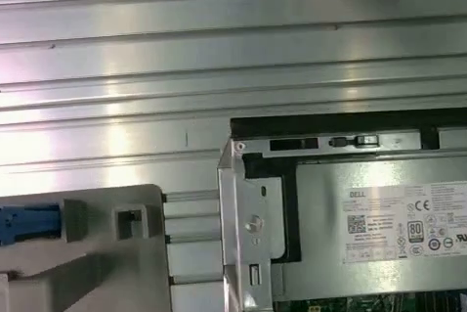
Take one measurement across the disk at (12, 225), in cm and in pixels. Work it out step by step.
Physical size: about 2.4 cm
Endpoints: (10, 207), (14, 243)
Size in pixels = sqrt((14 - 10)^2 + (243 - 207)^2) = 36 px
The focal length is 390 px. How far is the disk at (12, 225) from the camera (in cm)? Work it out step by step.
Depth = focal length * physical size / size in pixels = 390 * 2.4 / 36 = 26.0 cm
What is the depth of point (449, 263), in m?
0.221
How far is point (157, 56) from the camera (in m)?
0.383
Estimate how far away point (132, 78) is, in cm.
38.2
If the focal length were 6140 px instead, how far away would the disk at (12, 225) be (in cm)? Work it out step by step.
Depth = focal length * physical size / size in pixels = 6140 * 2.4 / 36 = 409.3 cm
